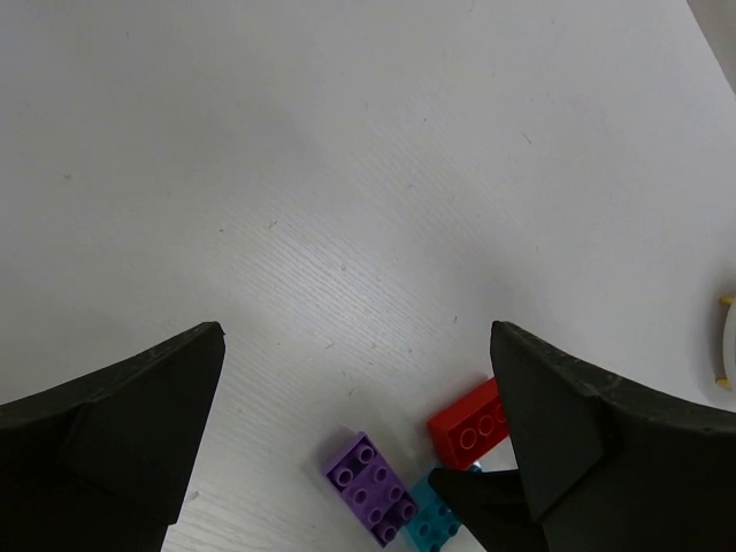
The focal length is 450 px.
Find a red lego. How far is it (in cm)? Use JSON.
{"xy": [472, 426], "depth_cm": 28.3}
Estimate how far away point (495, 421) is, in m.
0.292
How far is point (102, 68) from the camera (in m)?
0.198
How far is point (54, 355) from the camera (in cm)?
19.1
